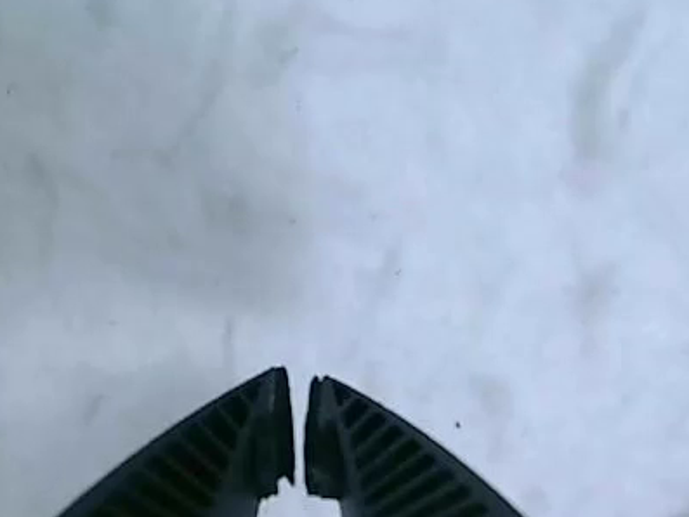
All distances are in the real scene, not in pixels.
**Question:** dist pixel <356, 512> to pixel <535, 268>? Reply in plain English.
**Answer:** I get 63 mm.

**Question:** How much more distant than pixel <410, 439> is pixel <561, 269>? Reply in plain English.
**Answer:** I'd say 34 mm.

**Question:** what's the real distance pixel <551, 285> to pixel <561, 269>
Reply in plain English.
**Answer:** Straight line: 3 mm.

